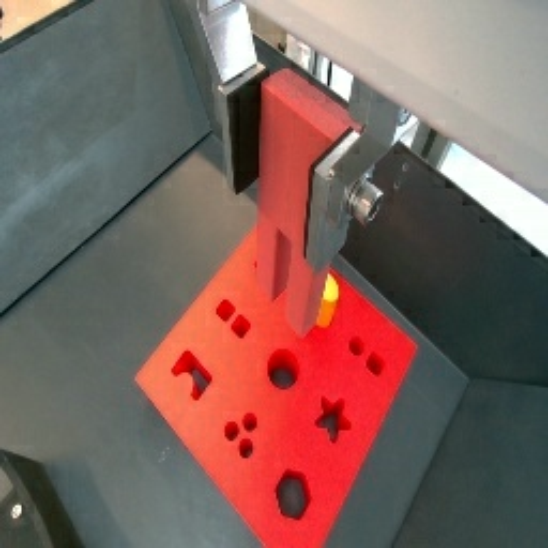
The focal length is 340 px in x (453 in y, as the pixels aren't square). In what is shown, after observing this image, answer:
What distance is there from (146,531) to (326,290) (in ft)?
0.896

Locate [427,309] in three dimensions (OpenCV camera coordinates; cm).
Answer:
(20.5, 3.4, 42.8)

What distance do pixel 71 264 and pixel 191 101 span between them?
274 mm

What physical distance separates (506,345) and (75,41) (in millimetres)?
636

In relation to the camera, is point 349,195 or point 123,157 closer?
point 349,195

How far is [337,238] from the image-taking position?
0.127 m

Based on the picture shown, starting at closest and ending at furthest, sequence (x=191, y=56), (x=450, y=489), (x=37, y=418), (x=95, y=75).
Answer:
(x=450, y=489) < (x=37, y=418) < (x=95, y=75) < (x=191, y=56)

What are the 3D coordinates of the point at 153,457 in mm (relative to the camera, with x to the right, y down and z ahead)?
(-132, 158, 383)

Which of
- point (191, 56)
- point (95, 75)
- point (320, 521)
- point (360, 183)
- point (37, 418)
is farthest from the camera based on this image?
point (191, 56)

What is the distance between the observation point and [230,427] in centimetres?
35.5

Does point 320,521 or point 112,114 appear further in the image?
point 112,114

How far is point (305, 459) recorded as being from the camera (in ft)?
1.107

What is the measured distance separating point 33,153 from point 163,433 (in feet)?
1.110

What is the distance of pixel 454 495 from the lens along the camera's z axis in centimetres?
34.3

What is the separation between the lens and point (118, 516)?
0.359 m

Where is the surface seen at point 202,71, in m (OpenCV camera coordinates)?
(-0.107, -0.250, 0.547)

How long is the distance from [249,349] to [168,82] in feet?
1.216

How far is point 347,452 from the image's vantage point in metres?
0.340

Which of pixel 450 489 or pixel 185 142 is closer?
pixel 450 489

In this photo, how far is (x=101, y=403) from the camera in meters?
0.405

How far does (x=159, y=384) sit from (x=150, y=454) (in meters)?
0.071

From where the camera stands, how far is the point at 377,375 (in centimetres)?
37.2

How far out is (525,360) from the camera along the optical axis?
1.193ft
